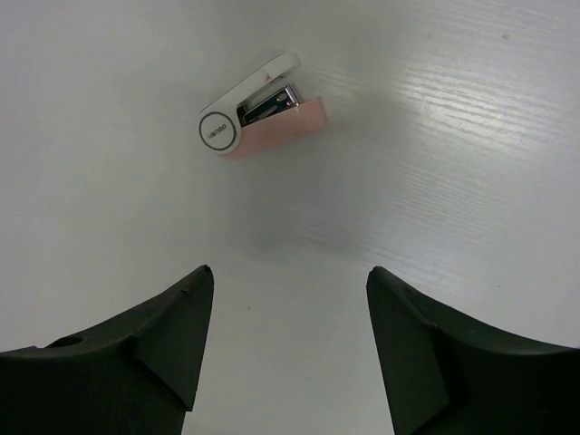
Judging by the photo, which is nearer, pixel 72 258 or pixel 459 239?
pixel 459 239

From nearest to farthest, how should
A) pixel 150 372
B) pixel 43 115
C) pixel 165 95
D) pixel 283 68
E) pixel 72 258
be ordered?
pixel 150 372 < pixel 283 68 < pixel 165 95 < pixel 43 115 < pixel 72 258

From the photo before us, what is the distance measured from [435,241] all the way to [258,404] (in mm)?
206

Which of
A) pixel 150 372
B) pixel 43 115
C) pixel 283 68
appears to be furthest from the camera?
pixel 43 115

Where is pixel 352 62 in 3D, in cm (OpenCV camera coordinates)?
(3.0, -8.5, 19.0)

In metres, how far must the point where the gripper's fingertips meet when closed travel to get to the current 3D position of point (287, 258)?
0.095

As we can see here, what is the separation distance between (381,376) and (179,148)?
8.62 inches

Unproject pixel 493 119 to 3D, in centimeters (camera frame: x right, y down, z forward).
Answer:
(10.5, -5.5, 18.8)

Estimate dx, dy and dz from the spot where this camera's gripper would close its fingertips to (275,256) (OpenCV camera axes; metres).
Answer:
(-0.012, 0.002, 0.096)

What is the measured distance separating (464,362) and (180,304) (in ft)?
0.251

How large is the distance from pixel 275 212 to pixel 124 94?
0.120 meters

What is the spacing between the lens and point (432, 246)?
22.1cm

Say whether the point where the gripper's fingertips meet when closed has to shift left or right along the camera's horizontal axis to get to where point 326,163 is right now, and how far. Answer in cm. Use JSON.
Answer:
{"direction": "right", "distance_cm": 2.1}

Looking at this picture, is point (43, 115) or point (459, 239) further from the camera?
point (43, 115)

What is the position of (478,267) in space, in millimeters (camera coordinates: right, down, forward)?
(113, 29, 221)

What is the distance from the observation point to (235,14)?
7.53 inches

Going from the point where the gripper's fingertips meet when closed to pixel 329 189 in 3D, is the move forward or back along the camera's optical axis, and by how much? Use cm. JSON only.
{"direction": "forward", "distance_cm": 7.1}

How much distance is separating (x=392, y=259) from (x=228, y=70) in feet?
0.500

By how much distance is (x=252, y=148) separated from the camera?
0.196 metres

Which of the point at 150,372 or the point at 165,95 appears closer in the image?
the point at 150,372

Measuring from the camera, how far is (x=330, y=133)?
0.677 feet

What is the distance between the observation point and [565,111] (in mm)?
180

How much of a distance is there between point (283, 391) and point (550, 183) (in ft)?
0.797

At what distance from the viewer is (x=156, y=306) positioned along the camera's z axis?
9.9 centimetres

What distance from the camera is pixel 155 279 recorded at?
27.3 centimetres

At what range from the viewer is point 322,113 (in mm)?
191

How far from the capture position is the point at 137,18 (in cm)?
20.2
